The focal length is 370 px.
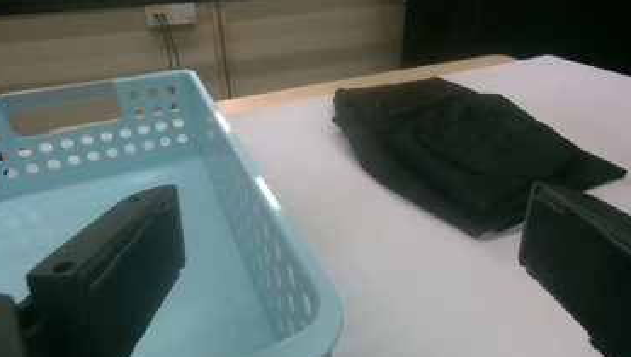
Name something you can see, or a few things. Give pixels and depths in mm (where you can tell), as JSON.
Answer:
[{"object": "basket", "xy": [235, 182]}, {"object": "garment", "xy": [466, 150], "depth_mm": 326}]

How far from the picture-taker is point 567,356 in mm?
188

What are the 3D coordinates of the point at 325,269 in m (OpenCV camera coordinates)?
(0.007, 0.059, 0.240)

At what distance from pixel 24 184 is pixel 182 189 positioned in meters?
0.13

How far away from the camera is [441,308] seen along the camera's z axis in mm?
213

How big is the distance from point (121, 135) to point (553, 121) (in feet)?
1.50

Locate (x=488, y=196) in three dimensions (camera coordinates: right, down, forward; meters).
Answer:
(0.125, 0.013, 0.266)

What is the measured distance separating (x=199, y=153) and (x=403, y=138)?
0.630 feet

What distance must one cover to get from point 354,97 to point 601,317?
0.36 meters

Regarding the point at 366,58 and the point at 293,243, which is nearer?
the point at 293,243

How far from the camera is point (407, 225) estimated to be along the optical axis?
0.904 feet

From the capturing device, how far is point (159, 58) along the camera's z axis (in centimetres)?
136.1

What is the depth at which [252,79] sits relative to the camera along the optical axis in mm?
1586

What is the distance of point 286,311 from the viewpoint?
0.545ft

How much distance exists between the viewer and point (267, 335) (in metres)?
0.20

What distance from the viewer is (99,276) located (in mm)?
63

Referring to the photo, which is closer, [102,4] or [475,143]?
[475,143]

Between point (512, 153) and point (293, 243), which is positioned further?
point (512, 153)
